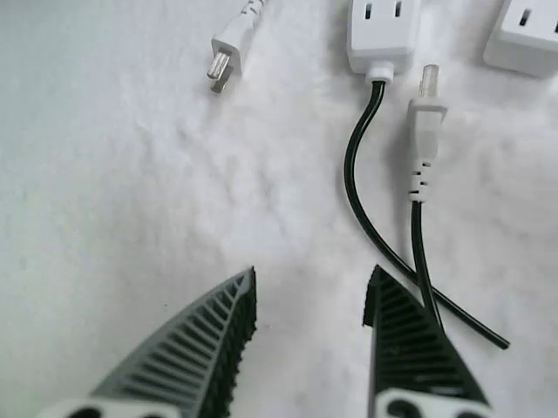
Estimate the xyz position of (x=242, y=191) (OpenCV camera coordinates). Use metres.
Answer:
(-0.011, -0.005, 0.162)

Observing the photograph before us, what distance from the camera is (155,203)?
172mm

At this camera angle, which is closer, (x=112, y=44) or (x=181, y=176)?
(x=181, y=176)

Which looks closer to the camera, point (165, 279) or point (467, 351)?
point (467, 351)

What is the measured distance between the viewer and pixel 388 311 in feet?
0.351

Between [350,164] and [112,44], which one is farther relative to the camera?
[112,44]

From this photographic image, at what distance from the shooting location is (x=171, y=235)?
167mm

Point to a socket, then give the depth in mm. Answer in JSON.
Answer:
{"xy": [383, 30], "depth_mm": 142}

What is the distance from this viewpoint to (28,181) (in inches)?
7.55

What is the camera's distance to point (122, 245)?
6.79 inches

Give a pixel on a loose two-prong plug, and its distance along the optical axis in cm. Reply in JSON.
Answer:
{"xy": [228, 52], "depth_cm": 15.8}

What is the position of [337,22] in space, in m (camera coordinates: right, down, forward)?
(0.027, -0.075, 0.163)

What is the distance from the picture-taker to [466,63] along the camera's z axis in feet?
0.481

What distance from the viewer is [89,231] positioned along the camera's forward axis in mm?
178

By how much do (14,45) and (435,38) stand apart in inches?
8.16

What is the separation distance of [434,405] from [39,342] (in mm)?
169

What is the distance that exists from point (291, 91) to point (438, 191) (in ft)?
0.228

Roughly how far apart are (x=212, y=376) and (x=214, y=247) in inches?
3.05

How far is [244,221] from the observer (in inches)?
6.28
